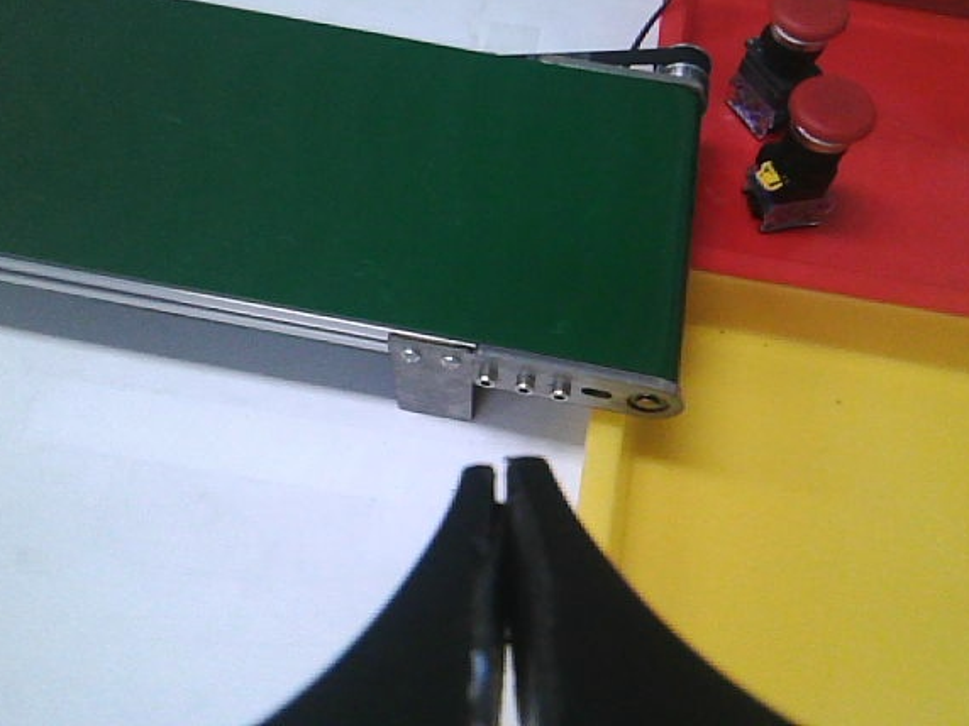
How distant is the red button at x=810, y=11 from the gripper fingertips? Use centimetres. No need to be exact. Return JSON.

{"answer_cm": 37}

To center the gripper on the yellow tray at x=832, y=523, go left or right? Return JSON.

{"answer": "right"}

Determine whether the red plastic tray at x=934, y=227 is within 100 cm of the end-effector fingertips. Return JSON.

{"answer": true}

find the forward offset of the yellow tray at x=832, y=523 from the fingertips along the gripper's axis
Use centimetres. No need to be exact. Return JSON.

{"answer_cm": 20}

